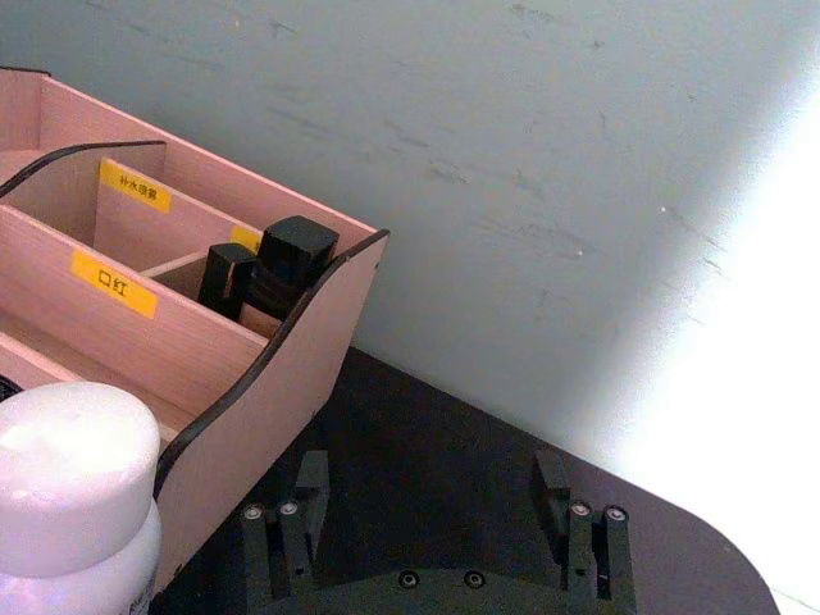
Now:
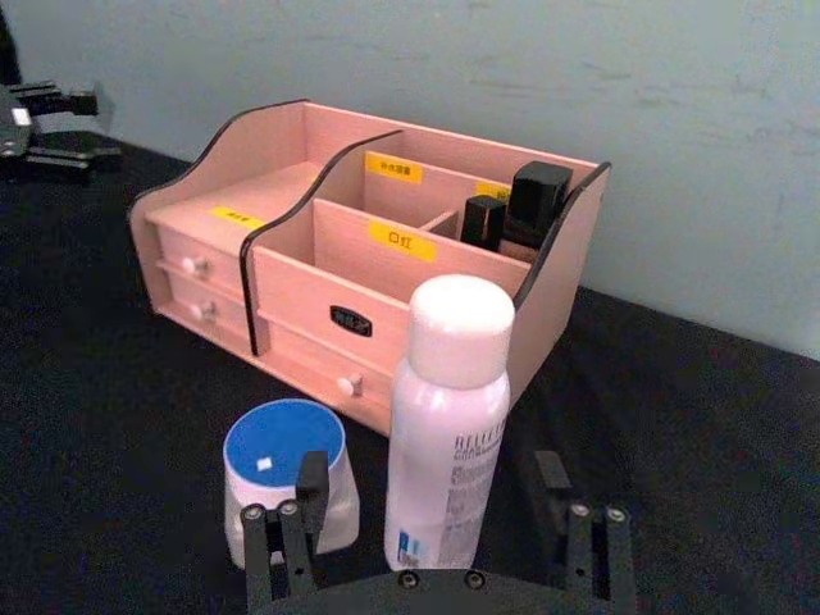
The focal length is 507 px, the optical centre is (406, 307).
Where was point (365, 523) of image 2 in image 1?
out of view
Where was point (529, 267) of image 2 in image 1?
[265, 345]
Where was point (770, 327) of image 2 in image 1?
[525, 411]
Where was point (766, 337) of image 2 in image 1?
[521, 421]
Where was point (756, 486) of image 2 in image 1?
hidden
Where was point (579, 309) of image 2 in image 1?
[346, 374]
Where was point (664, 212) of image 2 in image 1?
[444, 286]
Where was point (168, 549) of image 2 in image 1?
out of view
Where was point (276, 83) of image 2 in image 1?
[24, 42]
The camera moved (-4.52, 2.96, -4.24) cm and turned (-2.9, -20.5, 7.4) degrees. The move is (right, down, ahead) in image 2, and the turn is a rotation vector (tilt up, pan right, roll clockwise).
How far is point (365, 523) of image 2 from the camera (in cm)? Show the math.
In image 1: out of view, so can't triangulate
Estimated depth ≈ 25.8 cm
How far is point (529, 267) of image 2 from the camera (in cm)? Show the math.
In image 1: (265, 345)
Lens distortion: small
Corrected for the turn = (265, 345) rotated by (2.9, 20.5, -7.4) degrees = (454, 324)
Shift in x = 454 - 529 = -75 px
Pixels from centre = 454 - 406 = 48 px
Depth = (focal length * move right - pixels from centre * move ahead) / shift = (507 * (-4.52) - 48 * (-4.24)) / (-75) = (-2291.64 - (-203.52)) / (-75) = -2088.12 / (-75) = 27.8 cm
